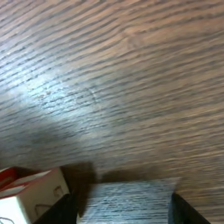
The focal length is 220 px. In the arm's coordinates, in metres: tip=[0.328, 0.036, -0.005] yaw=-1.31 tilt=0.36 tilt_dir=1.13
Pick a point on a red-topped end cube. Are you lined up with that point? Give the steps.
Red-topped end cube: at (2, 205)
Where the gripper would land: (128, 192)
Offset right in the image ≈ -0.046 m
Offset up in the image ≈ 0.002 m
Image right, in the arm's axes = (cos(yaw), sin(yaw)) = (cos(-1.31), sin(-1.31)) = (0.258, -0.966)
Image up, in the arm's axes = (-sin(yaw), cos(yaw)) = (0.966, 0.258)
Move = offset right * image right + offset up * image up = -0.046 * (0.258, -0.966) + 0.002 * (0.966, 0.258) = (-0.010, 0.045) m
New position = tip + move = (0.328, 0.036) + (-0.010, 0.045) = (0.318, 0.081) m
Length of the move = sqrt((-0.010)^2 + 0.045^2) = 0.046 m
Lined up (within 0.02 m)? 0.046 >= 0.02, so no
